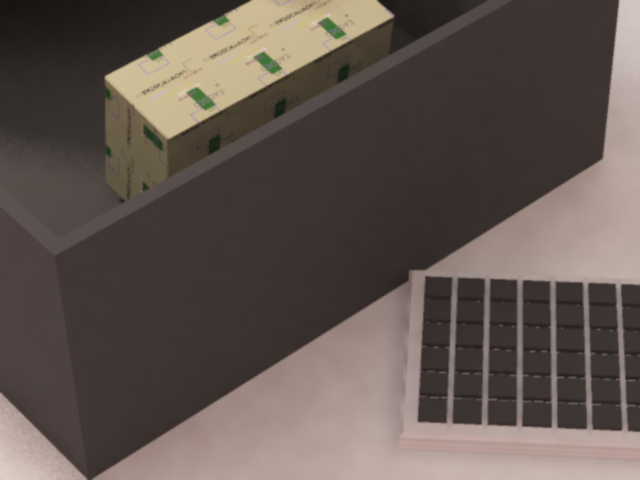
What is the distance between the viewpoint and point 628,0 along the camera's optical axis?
139.4 cm

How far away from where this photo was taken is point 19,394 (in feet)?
3.65

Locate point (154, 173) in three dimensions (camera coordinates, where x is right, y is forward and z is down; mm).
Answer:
(-98, 1187, -39)

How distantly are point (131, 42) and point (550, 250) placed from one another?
0.34m

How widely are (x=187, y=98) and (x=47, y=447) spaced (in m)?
0.22

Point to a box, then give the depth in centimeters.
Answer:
(232,82), 118.4 centimeters

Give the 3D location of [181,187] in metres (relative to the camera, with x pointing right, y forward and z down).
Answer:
(-0.070, 1.010, -0.026)

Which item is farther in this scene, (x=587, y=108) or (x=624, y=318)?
(x=587, y=108)

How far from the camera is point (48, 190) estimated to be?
125.8 cm

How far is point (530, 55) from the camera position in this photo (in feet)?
3.79

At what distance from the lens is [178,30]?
1.37 meters

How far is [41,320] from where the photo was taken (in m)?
1.03

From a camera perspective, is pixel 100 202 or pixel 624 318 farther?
pixel 100 202

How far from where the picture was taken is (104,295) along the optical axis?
101.5cm

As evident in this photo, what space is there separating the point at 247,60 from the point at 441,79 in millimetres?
141

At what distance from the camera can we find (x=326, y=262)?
1.13 m

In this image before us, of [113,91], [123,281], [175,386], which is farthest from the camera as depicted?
[113,91]

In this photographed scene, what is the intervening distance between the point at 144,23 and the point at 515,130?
1.036 ft
